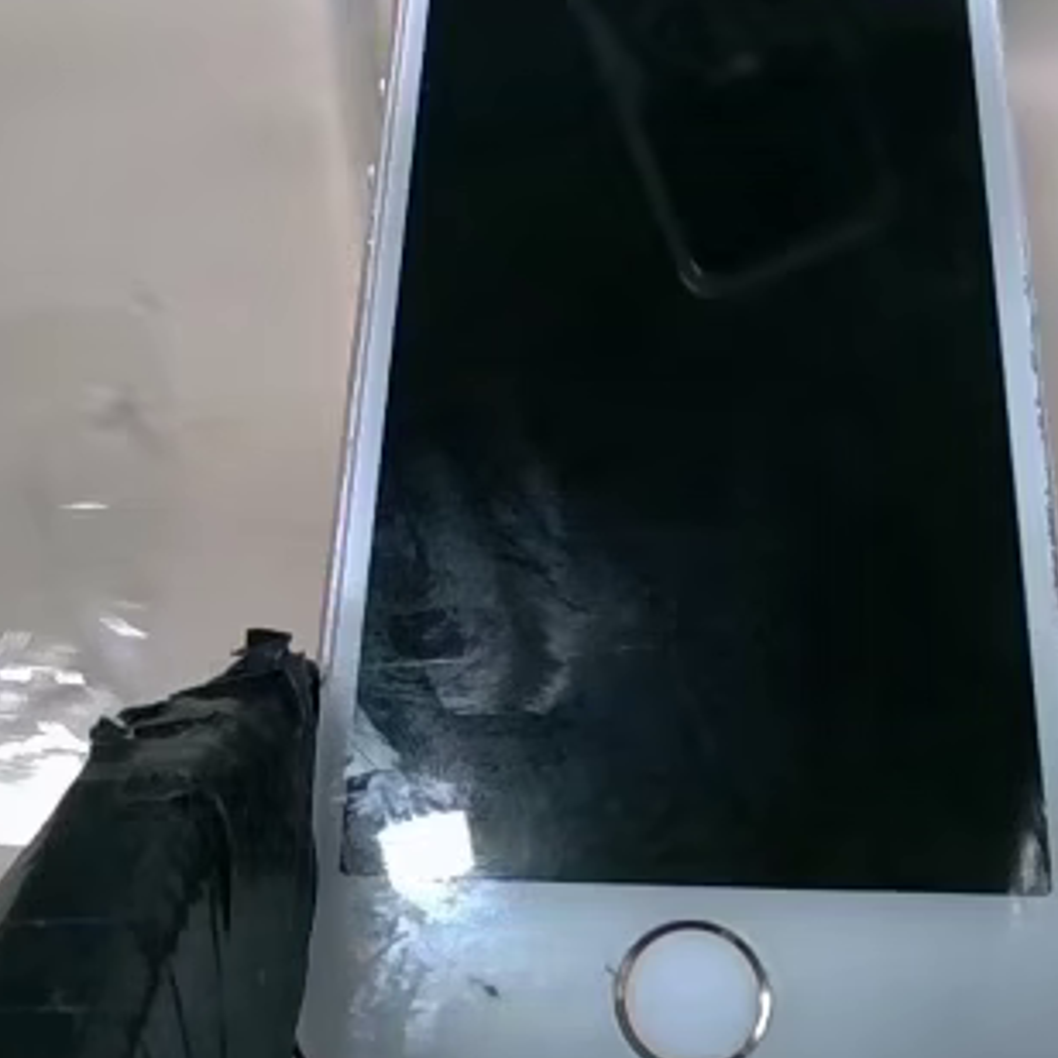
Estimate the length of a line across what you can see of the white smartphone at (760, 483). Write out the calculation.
Actual size ≈ 5.5 cm
Edge pixels: (340, 474), (1048, 490)
Size in the image = √((1048 - 340)² + (490 - 474)²) = 708 px
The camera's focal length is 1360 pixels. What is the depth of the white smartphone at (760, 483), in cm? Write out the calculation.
Depth = focal length · actual size / size in the image = 1360 · 5.5 / 708 = 10.6 cm
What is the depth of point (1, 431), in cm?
13.5
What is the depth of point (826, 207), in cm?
11.4
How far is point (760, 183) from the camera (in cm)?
11.5
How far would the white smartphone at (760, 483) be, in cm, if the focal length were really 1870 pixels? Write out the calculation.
Depth = focal length · actual size / size in the image = 1870 · 5.5 / 708 = 14.5 cm
